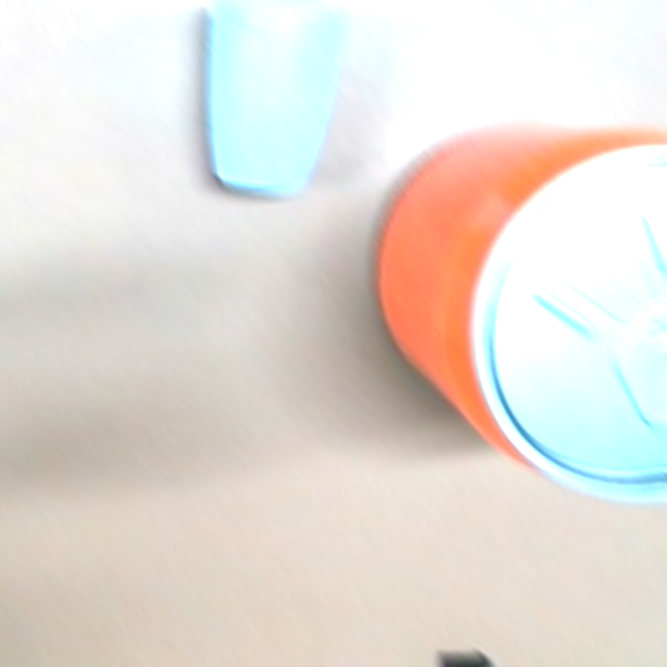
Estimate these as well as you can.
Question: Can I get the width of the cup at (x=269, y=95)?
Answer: The cup at (x=269, y=95) has a width of 73 millimetres.

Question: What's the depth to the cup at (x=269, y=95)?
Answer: The cup at (x=269, y=95) sits 574 millimetres from the camera.

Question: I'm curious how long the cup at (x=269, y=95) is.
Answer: The real-world length of the cup at (x=269, y=95) comes to approximately 113 millimetres.

